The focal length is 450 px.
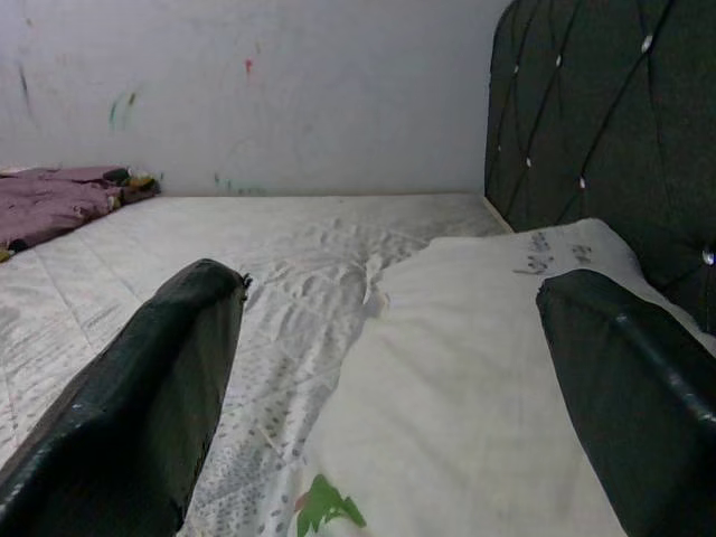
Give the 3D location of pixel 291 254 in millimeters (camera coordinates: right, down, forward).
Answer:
(-136, -17, 942)

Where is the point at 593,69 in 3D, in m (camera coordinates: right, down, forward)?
(0.324, -0.265, 0.625)

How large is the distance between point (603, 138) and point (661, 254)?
0.645 feet

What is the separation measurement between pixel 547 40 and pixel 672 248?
51.8 centimetres

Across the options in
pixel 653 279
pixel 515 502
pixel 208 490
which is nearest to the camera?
pixel 515 502

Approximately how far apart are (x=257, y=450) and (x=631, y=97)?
0.565m

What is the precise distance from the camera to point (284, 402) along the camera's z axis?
50.7 centimetres

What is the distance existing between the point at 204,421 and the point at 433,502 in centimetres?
15.7

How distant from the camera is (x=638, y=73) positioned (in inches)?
20.31

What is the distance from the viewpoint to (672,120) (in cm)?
45.4

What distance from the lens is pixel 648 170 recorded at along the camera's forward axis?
0.496 meters

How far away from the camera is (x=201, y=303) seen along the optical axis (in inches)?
3.04

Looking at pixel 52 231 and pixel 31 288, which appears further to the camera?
pixel 52 231

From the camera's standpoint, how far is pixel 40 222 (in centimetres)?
111.7

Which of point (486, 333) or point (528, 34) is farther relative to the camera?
point (528, 34)

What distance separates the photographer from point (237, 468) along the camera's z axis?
42.1 centimetres

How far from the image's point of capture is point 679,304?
1.453ft

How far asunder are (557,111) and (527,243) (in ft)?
1.212

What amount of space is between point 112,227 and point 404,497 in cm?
118.3

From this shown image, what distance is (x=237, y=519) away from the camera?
0.372 meters

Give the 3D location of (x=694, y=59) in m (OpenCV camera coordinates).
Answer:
(0.314, -0.189, 0.427)

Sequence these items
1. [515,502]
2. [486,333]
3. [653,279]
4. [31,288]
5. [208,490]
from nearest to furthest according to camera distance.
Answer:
[515,502] → [486,333] → [208,490] → [653,279] → [31,288]

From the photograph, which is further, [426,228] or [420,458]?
[426,228]
